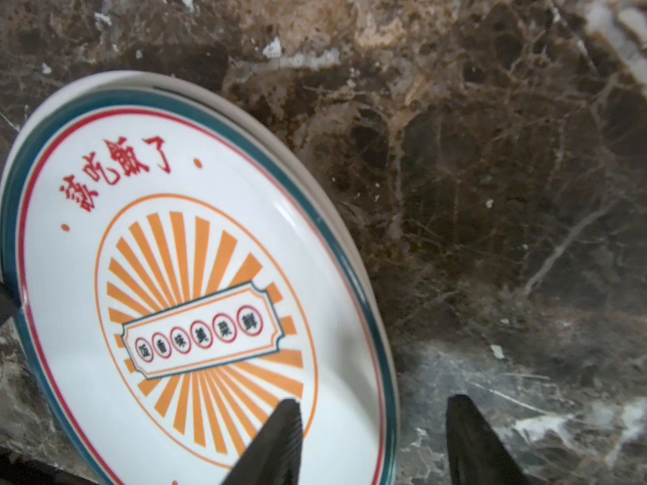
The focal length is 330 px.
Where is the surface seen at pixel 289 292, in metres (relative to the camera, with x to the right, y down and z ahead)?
(-0.010, 0.016, 0.117)

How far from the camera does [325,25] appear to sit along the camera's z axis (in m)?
0.106

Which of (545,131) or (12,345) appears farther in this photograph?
(12,345)

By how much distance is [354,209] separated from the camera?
0.387 ft

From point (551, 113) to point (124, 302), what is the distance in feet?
0.580

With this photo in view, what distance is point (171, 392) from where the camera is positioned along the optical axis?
163mm

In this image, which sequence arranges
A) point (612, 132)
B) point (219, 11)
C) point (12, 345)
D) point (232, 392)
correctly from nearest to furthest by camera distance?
point (612, 132)
point (219, 11)
point (232, 392)
point (12, 345)

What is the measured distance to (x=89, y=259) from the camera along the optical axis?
0.519ft

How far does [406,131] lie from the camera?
0.103 m

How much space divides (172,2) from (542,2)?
124 millimetres

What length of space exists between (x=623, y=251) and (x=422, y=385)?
0.080 metres

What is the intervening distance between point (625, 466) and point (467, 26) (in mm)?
145

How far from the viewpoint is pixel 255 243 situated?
0.385 feet

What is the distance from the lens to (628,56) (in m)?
0.074

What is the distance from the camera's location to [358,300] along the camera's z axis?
0.338ft

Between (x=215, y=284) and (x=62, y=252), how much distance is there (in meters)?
0.076

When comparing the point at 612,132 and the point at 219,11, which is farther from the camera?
the point at 219,11

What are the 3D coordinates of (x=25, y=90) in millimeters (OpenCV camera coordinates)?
(-131, -65, 169)

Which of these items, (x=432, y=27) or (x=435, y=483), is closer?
(x=432, y=27)

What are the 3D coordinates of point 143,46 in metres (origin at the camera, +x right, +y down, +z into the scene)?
(-0.068, -0.071, 0.137)

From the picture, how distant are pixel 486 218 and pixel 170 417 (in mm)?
161

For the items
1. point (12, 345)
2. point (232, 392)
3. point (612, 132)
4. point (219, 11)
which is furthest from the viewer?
point (12, 345)

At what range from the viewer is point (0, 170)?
0.192 m
